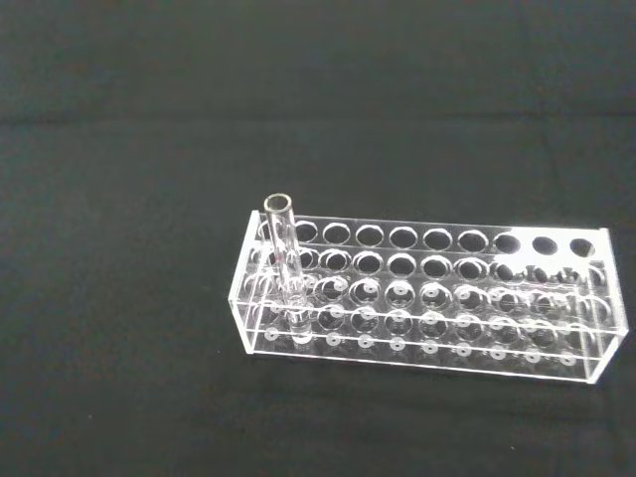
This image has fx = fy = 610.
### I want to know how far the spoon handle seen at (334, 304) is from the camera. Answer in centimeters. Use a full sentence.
I'd need a view that shows the spoon handle, and this one doesn't.

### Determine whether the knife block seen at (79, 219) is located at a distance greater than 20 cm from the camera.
No knife block in view, so I can't say.

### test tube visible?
yes

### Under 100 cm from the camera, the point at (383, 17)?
yes

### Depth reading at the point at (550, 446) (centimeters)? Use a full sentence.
From the look of it, the point at (550, 446) is 40.1 cm from the camera.

